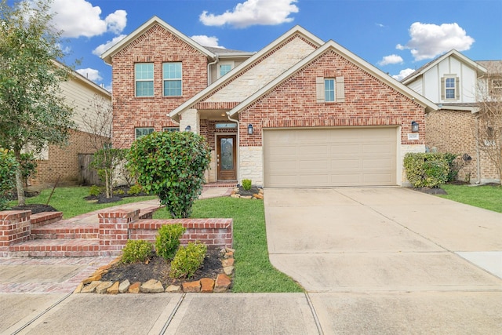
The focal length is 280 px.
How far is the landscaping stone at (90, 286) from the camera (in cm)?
322.1
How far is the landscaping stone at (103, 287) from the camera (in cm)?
321.1
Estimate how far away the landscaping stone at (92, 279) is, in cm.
338.3
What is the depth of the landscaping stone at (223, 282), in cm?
322.6
